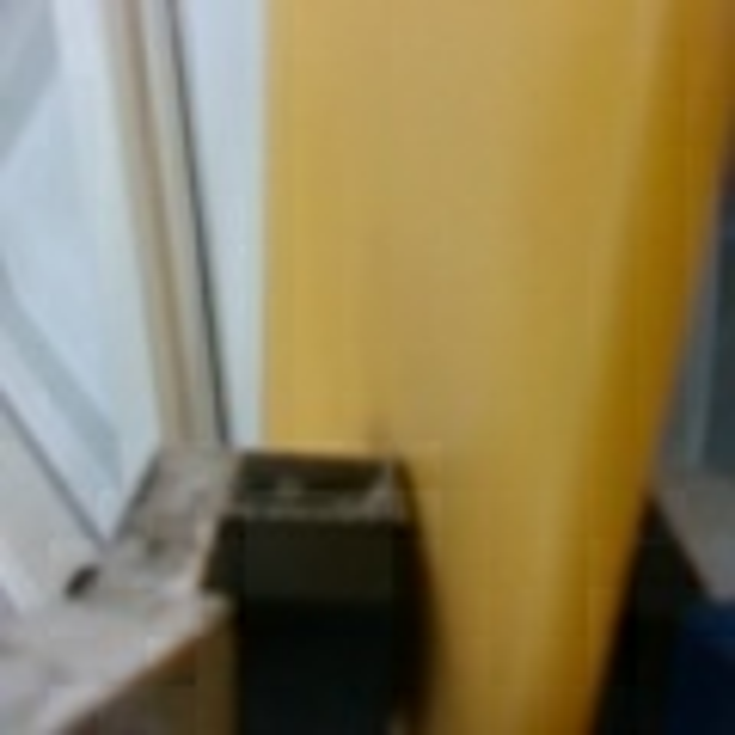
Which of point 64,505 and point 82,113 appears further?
point 64,505

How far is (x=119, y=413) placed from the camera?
0.346 ft

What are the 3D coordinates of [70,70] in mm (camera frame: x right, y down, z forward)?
(-32, -32, 93)

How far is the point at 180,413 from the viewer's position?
10.3 cm

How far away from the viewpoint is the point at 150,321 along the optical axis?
99 millimetres

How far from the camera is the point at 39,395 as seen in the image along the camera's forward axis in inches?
5.23

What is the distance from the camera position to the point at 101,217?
0.318 feet

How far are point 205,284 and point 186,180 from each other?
0.011 metres

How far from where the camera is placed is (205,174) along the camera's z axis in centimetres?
9.5

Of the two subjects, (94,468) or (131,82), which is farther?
(94,468)

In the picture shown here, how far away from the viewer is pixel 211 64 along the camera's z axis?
9.0 cm

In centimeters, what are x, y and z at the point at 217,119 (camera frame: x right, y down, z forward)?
(-1.8, -2.7, 9.2)

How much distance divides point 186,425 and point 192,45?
39mm

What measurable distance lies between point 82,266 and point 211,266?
29 millimetres

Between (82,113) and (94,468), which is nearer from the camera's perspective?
(82,113)

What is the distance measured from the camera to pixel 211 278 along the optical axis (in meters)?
0.100
